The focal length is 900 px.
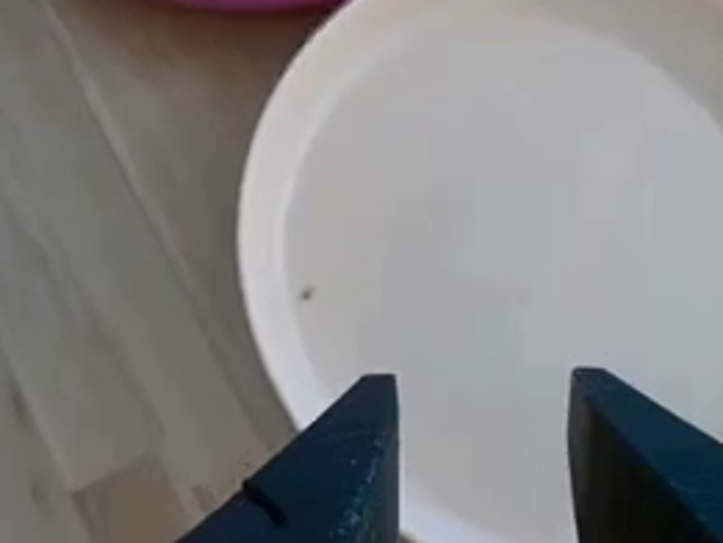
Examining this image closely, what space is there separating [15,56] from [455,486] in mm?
321

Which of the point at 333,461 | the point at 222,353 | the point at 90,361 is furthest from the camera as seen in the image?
the point at 90,361

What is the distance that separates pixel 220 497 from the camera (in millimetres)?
376

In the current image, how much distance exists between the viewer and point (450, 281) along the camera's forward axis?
0.841 ft

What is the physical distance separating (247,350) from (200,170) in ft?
0.18

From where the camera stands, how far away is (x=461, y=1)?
0.862 ft

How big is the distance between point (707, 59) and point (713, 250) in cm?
5.8

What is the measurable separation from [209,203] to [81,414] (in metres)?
0.17

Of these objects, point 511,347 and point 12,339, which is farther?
point 12,339

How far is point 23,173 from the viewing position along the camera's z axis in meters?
0.42

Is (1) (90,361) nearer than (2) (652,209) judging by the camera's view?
No

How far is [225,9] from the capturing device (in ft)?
0.92

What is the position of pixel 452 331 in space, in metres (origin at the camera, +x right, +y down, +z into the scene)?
(0.026, 0.017, 0.252)

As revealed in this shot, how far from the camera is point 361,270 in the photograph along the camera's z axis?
0.834ft

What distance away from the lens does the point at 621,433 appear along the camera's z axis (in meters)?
0.08

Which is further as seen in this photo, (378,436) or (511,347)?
(511,347)

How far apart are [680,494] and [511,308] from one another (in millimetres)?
184

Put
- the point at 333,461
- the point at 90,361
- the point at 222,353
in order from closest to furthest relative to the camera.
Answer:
the point at 333,461 → the point at 222,353 → the point at 90,361

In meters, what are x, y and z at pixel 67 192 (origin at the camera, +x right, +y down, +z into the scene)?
(-0.134, -0.036, 0.415)

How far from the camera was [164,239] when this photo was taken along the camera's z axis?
0.25 metres

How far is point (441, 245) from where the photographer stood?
0.26 m

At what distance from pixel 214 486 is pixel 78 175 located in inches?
6.13

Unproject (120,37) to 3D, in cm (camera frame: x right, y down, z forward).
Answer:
(-7.3, -7.1, 27.4)
